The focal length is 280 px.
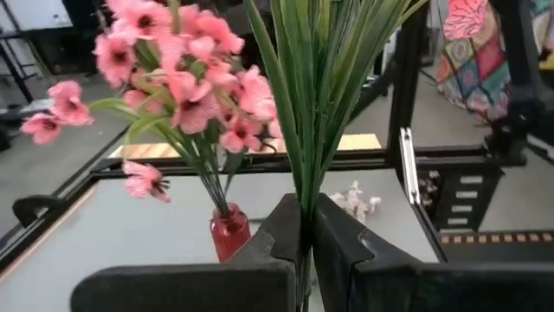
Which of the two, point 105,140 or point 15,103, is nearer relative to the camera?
point 105,140

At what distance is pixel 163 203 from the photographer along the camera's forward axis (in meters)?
0.596

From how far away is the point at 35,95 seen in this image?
12.584 ft

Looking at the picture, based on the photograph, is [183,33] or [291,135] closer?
[291,135]

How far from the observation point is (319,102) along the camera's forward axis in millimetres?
91

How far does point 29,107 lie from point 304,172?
4685 mm

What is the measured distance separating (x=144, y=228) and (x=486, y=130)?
2.935m

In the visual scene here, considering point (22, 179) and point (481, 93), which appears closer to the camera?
point (22, 179)

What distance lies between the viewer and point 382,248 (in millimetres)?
64

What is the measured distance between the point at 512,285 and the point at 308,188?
6.5 cm

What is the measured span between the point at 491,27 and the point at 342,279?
3.417 m

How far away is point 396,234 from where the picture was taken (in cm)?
47.5

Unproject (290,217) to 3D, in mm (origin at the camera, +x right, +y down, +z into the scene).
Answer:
(3, 17, 83)

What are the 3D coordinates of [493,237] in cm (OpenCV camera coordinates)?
(113.0, 41.2, 146.3)

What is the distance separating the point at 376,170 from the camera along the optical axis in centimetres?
63.1

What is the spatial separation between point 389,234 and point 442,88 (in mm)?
3463

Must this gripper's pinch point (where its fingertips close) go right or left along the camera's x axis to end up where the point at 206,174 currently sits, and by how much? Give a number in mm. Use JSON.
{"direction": "left", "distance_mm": 91}

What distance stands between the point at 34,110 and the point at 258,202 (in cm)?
417.6

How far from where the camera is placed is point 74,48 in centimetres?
444.4

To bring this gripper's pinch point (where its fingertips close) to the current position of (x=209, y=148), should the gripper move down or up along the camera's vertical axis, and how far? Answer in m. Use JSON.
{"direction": "up", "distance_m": 0.030}

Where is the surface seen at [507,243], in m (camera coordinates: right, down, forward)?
(1.170, 0.432, 1.423)

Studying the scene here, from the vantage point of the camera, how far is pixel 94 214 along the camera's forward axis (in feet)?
1.914

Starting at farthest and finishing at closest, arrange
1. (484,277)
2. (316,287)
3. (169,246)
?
(169,246) → (316,287) → (484,277)

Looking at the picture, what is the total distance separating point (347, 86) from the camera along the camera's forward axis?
0.303ft

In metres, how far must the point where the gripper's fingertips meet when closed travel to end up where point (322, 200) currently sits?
0.013

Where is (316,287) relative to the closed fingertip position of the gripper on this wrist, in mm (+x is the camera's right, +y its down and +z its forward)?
(43, 168, 297)

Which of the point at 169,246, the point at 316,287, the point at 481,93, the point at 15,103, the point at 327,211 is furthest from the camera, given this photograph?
the point at 15,103
